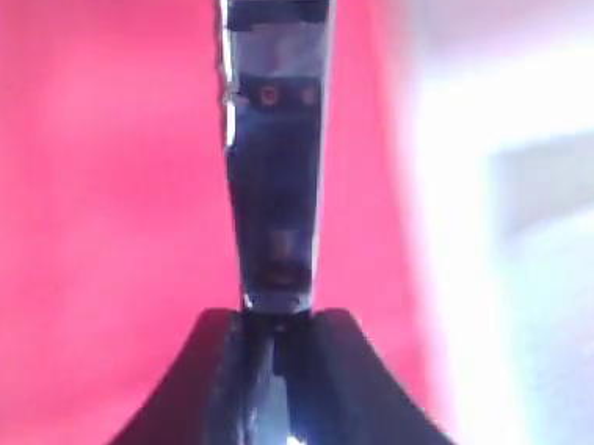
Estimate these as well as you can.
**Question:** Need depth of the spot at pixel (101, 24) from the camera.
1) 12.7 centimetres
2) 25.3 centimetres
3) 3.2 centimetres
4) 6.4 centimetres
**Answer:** 2

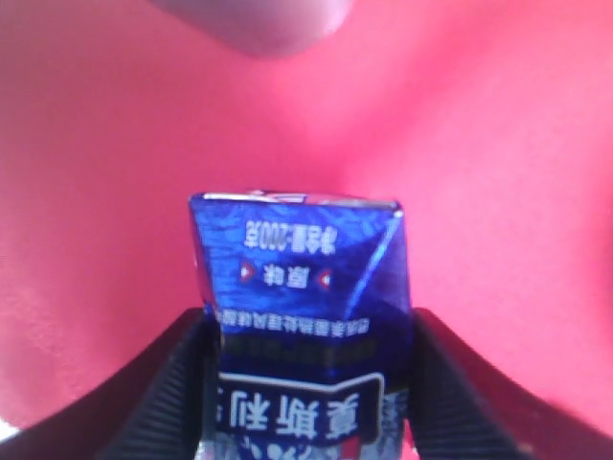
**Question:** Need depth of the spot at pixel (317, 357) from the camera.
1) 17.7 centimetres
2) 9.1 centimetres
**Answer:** 2

